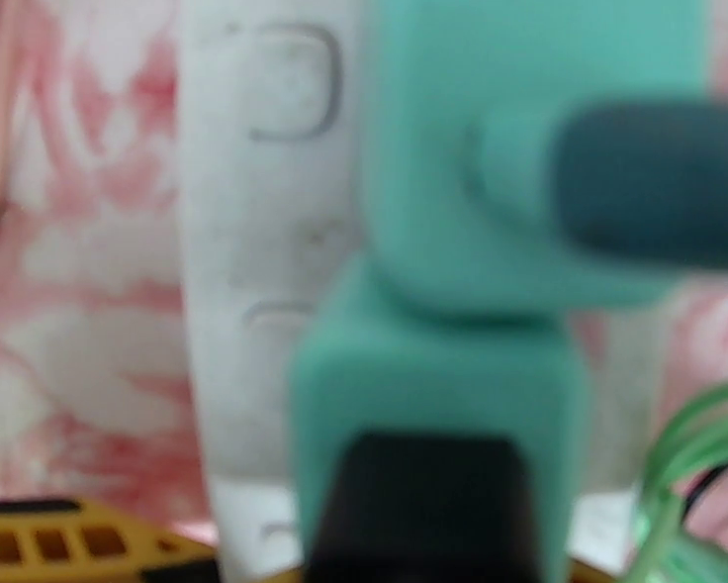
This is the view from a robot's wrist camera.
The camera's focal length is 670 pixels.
- sensor-to-pixel (189, 243) distance: 10cm.
- distance from pixel (263, 208) to pixel (275, 472): 5cm.
- estimated depth of pixel (169, 25): 12cm.
- sensor-to-pixel (275, 472) distance: 11cm.
- pixel (108, 433) observed depth: 15cm.
- lens-to-pixel (288, 176) distance: 10cm.
